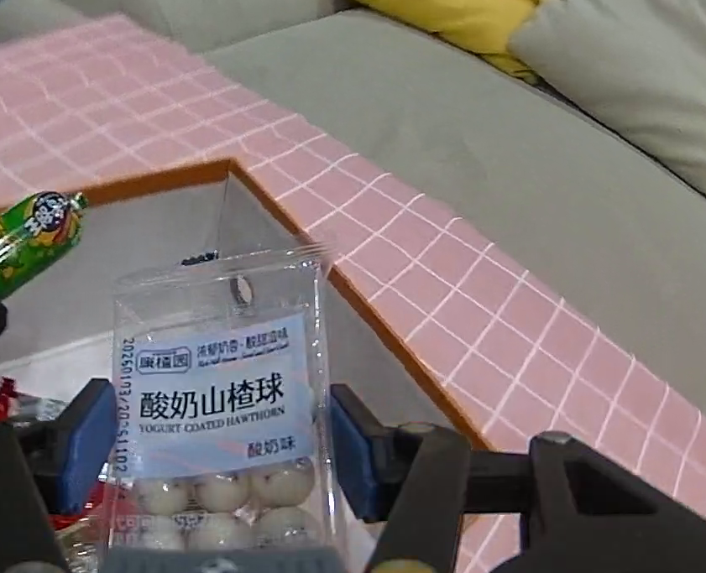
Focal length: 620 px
Tell me how far into the scene point column 505, row 414 sits, measured from the camera. Roughly is fine. -> 40 cm
Is it point column 691, row 287 or point column 484, row 46 that's closer to the camera? -> Point column 691, row 287
depth from camera for point column 667, row 8
Roughly is fine. -> 74 cm
Can you see whether point column 269, row 61 or point column 330, row 195 is farther from the camera? -> Point column 269, row 61
Could you estimate how far point column 572, row 62 is from the camera? Roughly is fine. -> 75 cm
Report the point-to-point distance between point column 667, row 8 and point column 269, row 61. Roughly is fine. -> 57 cm
Point column 505, row 414 from point column 330, row 195, distance? Roughly is fine. -> 23 cm
